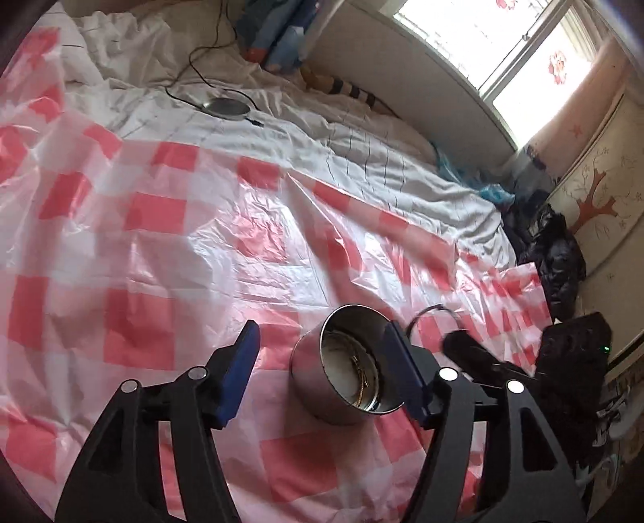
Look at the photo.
1. how far between the surface at (455, 256) and the surface at (363, 62)
Report lengths in mm. Return JSON.
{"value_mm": 783}
2. What distance is the surface at (190, 282) from the camera at (mm)? Return JSON.
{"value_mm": 175}
3. Is a red-and-white checked plastic sheet in the frame? Return JSON.
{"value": true}
4. Tell me how far it is between the round steel tin at (310, 374) and the surface at (268, 361). Report lengths in mm. Return JSON.
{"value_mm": 38}
